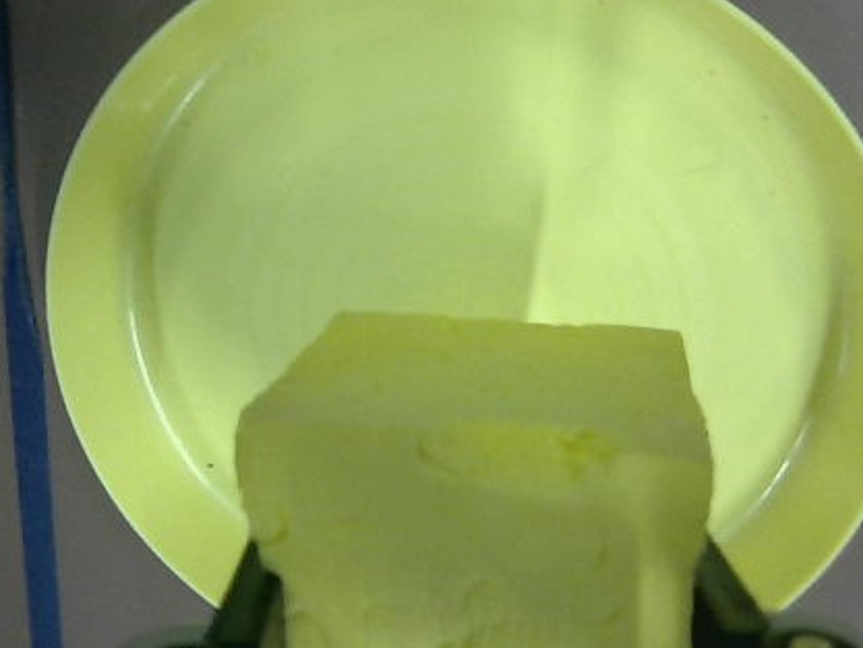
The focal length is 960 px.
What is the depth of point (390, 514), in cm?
12.3
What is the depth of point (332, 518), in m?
0.124
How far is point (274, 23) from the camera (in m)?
0.208
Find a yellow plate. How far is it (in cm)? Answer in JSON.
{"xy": [147, 321], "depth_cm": 23.8}
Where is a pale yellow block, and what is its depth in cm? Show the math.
Pixel: (485, 518)
Edges: (249, 514), (706, 514)
Size in pixels = 706 - 249 = 457 px
Physical size ~ 5.9 cm
Depth = focal length * physical size / size in pixels = 960 * 5.9 / 457 = 12.4 cm
